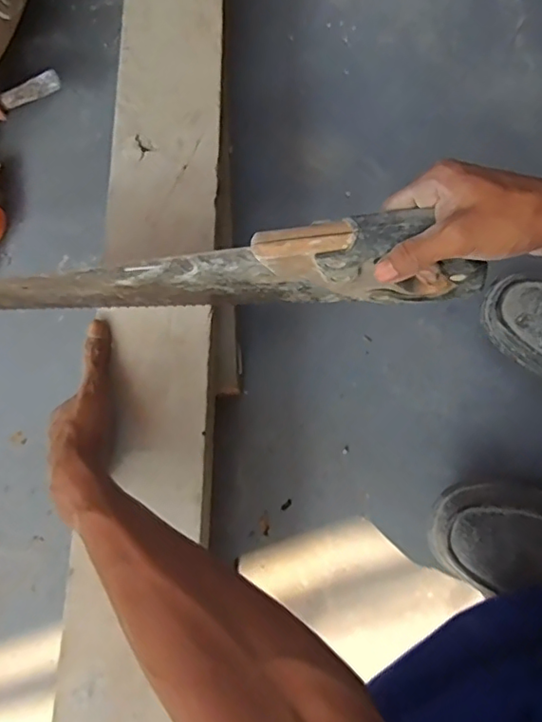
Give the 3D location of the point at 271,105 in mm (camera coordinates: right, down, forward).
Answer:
(0, -297, 632)

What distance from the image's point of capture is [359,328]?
592mm

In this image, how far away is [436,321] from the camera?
0.59 meters

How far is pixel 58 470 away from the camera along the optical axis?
41.3cm

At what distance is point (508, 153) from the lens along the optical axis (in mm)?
622

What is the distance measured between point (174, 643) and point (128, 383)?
9.29 inches

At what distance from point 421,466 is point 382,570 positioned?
0.335 ft

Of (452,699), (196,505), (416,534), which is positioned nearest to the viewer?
(452,699)

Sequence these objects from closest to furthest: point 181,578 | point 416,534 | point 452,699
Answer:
point 181,578 → point 452,699 → point 416,534

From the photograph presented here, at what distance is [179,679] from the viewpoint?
0.947 feet

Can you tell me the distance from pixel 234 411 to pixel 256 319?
93 mm

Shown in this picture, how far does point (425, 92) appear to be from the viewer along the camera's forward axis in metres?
0.62

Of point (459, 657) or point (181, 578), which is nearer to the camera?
point (181, 578)

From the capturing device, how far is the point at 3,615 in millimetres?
564

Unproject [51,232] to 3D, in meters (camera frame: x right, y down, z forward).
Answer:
(-0.241, -0.143, 0.625)

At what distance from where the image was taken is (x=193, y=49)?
20.82 inches

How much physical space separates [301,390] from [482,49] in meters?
0.47

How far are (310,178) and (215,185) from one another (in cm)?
16.1

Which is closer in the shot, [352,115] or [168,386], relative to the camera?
[168,386]

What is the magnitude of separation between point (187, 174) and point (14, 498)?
351 mm

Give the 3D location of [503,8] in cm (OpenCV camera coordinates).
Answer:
(29.0, -43.9, 64.9)

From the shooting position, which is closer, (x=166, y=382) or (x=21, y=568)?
(x=166, y=382)

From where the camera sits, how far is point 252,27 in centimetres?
63.7
